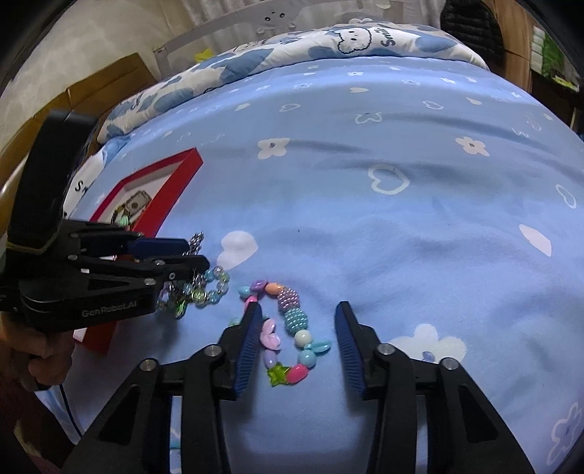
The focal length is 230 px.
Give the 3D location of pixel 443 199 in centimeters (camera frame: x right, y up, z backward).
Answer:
(11.5, 3.9, -14.5)

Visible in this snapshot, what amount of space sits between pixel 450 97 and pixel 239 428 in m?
0.518

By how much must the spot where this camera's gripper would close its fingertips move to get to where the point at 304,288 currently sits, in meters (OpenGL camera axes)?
(0.004, 0.014, -0.001)

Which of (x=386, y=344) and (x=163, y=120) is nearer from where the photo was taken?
(x=386, y=344)

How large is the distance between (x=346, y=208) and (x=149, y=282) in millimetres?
141

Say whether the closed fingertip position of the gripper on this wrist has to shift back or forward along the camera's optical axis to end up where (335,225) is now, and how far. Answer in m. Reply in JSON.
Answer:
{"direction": "forward", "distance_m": 0.025}

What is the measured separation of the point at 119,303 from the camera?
0.081 metres

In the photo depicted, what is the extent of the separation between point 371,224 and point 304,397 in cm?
11.5

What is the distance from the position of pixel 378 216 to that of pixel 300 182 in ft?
0.262

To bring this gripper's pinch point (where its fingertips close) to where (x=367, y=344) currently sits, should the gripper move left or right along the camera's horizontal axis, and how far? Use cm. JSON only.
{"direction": "right", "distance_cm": 2.7}

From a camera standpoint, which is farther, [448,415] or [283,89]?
[283,89]

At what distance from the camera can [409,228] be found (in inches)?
5.33

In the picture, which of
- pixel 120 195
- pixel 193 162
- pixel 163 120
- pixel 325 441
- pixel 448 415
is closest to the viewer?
pixel 448 415

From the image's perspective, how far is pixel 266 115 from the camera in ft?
1.080

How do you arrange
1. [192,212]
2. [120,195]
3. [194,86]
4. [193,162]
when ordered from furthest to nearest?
1. [194,86]
2. [120,195]
3. [193,162]
4. [192,212]

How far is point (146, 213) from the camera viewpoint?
195mm

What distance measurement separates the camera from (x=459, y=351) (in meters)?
0.079

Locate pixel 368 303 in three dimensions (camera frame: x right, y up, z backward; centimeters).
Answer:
(3.9, -2.8, -11.2)

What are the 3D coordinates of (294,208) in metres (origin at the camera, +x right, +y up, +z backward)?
(-0.002, 0.034, -0.178)

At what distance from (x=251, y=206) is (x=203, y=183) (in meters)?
0.096

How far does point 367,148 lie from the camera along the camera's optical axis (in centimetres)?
20.5

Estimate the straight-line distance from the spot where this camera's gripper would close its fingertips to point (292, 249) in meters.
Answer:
0.043

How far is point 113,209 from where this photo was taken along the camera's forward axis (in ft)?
1.016

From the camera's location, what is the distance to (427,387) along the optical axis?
0.061 metres

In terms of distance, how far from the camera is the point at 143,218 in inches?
7.49

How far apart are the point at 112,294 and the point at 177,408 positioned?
2.99 inches

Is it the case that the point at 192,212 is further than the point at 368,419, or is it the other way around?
the point at 192,212
